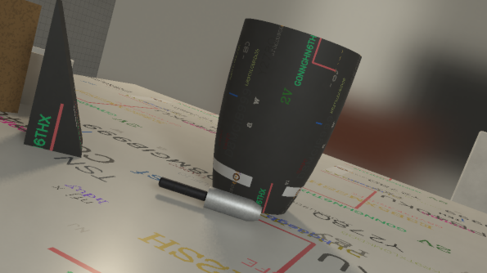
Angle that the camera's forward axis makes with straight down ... 83 deg
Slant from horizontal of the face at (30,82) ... 84 deg
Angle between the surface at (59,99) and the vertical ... 0 deg
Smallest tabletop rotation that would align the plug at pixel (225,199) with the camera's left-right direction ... 3 deg
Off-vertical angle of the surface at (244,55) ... 1 deg
